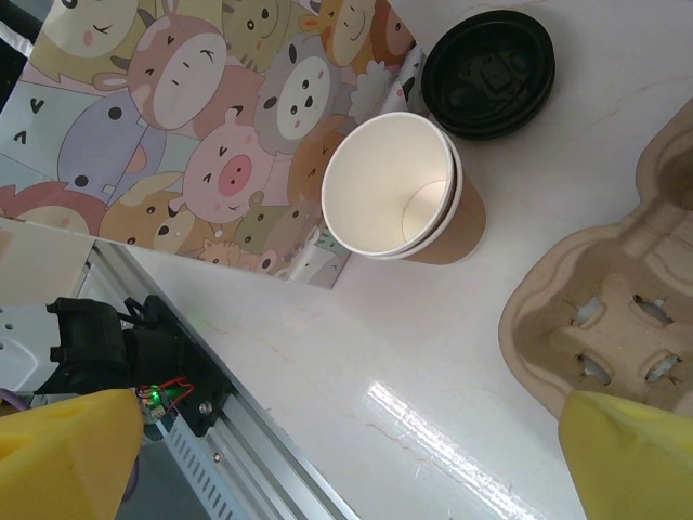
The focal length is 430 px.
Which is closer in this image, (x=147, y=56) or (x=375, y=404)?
(x=147, y=56)

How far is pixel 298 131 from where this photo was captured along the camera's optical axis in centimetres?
26.6

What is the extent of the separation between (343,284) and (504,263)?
0.458ft

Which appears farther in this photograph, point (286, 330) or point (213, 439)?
point (213, 439)

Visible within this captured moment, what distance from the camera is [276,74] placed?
233 millimetres

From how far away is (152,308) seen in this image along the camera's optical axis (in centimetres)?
53.5

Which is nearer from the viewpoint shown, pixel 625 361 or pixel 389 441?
pixel 625 361

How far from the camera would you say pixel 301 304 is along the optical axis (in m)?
0.405

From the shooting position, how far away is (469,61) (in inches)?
12.59

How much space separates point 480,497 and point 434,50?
0.320 meters

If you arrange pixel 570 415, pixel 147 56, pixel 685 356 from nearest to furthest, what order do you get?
pixel 570 415, pixel 147 56, pixel 685 356

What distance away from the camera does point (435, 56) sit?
31.9cm

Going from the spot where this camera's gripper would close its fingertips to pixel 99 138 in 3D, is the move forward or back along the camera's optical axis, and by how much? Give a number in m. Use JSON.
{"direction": "forward", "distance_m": 0.093}

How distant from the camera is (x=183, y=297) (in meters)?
0.518

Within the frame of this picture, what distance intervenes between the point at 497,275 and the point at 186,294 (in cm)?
36.9

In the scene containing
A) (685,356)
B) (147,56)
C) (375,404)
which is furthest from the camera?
(375,404)

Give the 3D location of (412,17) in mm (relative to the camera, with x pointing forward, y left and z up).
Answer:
(392, -63, 225)

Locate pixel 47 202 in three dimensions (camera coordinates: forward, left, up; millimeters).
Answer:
(191, 135, 26)

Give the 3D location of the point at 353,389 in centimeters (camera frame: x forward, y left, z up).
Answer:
(35.4, -0.8, -10.7)

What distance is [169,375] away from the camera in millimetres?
463

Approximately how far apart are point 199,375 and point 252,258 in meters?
0.222

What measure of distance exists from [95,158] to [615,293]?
287 millimetres

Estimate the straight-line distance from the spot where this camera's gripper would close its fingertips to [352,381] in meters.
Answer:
0.270

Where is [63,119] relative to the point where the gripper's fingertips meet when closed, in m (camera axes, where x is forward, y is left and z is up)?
(0.080, 0.118, 0.092)

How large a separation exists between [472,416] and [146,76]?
0.280 m

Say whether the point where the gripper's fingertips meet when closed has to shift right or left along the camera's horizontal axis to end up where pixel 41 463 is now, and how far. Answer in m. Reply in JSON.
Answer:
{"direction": "left", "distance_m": 0.049}

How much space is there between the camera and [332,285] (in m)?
0.386
